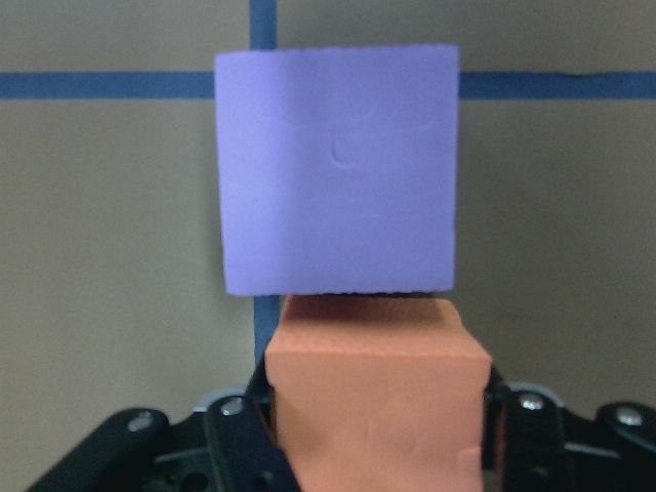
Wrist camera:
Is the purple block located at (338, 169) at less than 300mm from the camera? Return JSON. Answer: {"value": true}
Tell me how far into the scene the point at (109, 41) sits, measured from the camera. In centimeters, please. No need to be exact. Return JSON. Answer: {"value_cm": 18}
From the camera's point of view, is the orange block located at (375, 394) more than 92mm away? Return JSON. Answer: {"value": true}
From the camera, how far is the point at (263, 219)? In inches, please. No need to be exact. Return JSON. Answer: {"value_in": 5}
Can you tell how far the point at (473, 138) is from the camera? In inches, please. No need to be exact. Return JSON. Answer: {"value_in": 7}
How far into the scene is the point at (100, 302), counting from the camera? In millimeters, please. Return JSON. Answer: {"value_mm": 189}
